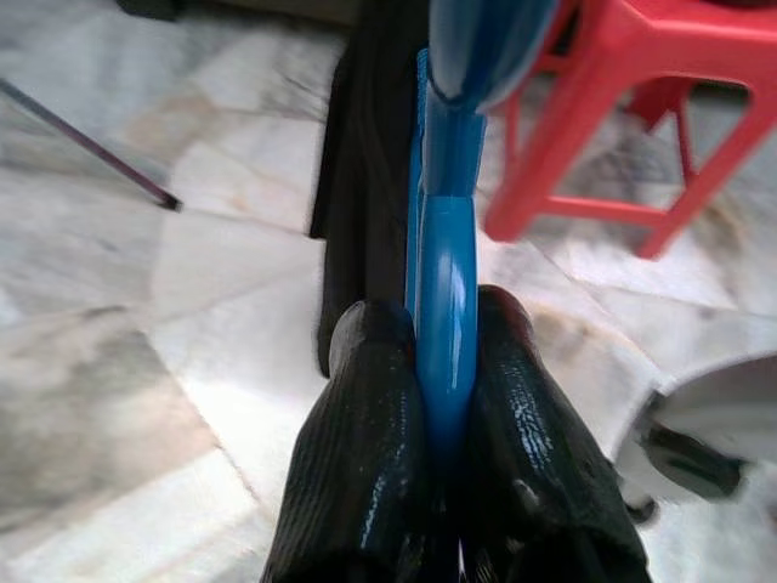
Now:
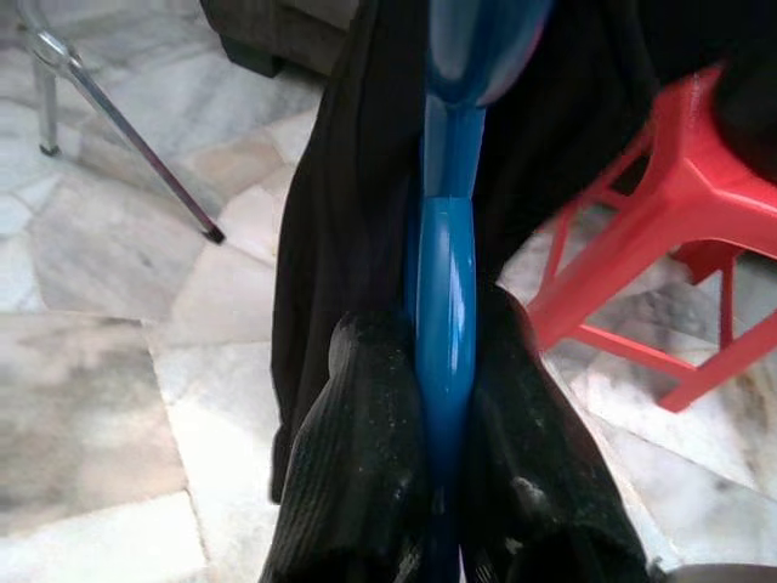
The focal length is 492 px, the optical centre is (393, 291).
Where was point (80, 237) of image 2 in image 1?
[34, 239]
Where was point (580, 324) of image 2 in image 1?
[548, 197]
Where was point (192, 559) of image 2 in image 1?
[242, 503]
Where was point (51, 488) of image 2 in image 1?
[92, 478]
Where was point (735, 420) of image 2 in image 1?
[709, 252]
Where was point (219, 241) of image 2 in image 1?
[175, 207]
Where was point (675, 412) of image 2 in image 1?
[654, 259]
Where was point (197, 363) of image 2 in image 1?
[192, 330]
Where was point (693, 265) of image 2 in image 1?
[646, 114]
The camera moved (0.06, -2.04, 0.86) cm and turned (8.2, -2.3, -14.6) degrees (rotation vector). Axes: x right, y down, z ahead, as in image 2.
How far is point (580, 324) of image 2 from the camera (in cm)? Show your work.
Same point in image 1: (548, 197)
Lens distortion: small
Without the rotation = (548, 197) rotated by (-8.2, 2.3, 14.6) degrees = (578, 311)
Disparity in y = 311 - 324 = -13 px
Pixels from centre = 311 - 291 = 20 px
Depth = (focal length * move down - pixels from centre * move ahead) / disparity = (492 * (-2.04) - 20 * 0.86) / (-13) = (-1003.68 - 17.2) / (-13) = -1020.88 / (-13) = 78.5 cm
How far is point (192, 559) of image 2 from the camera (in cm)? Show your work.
Same point in image 1: (242, 503)
Lens distortion: small
Without the rotation = (242, 503) rotated by (-8.2, 2.3, 14.6) degrees = (193, 541)
Disparity in y = 541 - 559 = -18 px
Pixels from centre = 541 - 291 = 250 px
Depth = (focal length * move down - pixels from centre * move ahead) / disparity = (492 * (-2.04) - 250 * 0.86) / (-18) = (-1003.68 - 215) / (-18) = -1218.68 / (-18) = 67.7 cm
